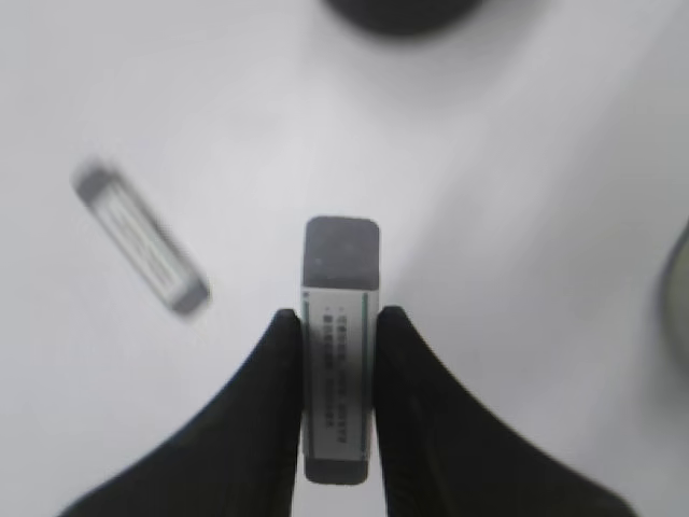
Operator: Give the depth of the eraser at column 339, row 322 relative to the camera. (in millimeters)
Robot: about 104 millimeters
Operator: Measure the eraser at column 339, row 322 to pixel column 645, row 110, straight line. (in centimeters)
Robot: about 14.6 centimeters
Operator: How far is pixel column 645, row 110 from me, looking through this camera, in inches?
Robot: about 7.3 inches
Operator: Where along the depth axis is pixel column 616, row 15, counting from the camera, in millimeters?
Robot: about 179 millimeters
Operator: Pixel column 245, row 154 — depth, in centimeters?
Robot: about 19.8 centimeters
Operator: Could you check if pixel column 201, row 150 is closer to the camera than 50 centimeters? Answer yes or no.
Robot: yes
